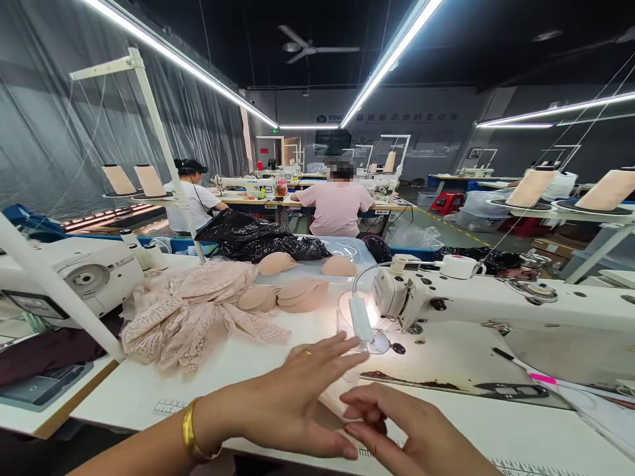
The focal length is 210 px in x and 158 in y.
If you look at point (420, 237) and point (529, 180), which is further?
point (420, 237)

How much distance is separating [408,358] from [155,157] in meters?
3.90

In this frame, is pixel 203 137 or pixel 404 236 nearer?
pixel 404 236

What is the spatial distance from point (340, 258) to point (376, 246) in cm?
16.1

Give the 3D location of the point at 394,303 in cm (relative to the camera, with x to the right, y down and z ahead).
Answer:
(11.3, 12.9, 31.9)

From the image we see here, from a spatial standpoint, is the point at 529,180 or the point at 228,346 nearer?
the point at 228,346

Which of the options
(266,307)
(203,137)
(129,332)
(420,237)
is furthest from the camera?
(203,137)

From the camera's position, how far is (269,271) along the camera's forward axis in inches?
22.83

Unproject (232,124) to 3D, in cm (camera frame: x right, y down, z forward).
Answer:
(-188.8, -337.4, 438.2)

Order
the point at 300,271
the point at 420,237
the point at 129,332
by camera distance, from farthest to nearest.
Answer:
1. the point at 420,237
2. the point at 300,271
3. the point at 129,332

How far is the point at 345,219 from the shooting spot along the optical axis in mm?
1347

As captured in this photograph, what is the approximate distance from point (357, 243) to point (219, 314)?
0.60 meters

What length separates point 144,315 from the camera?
0.36 meters

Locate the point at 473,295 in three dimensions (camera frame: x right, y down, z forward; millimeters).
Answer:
(237, 118, 344)

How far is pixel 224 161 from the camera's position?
448.3 centimetres

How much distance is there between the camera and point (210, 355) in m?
0.35

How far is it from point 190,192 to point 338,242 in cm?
109.0

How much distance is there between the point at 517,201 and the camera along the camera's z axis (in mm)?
541

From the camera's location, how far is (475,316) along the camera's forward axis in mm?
342

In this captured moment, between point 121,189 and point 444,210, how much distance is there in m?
4.55

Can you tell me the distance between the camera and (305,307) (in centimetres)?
48.7

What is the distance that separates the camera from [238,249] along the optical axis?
62.9 centimetres

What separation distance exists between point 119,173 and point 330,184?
1008mm
